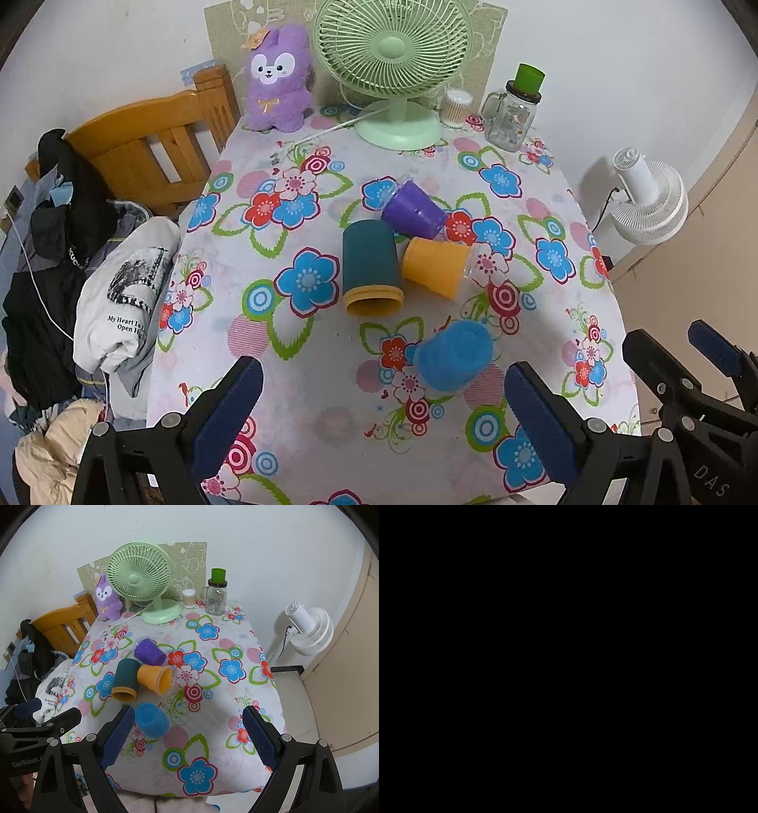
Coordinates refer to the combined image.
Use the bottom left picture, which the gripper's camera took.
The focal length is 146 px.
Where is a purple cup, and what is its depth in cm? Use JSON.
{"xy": [149, 651], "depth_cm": 38.5}
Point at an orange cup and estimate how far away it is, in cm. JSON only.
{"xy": [155, 679], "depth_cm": 32.2}
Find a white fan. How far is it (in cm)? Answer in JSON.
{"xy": [308, 630], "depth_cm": 52.6}
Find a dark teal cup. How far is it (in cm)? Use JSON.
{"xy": [125, 679], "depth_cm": 33.9}
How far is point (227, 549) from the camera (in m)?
0.438
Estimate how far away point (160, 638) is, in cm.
49.4
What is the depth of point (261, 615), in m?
0.707
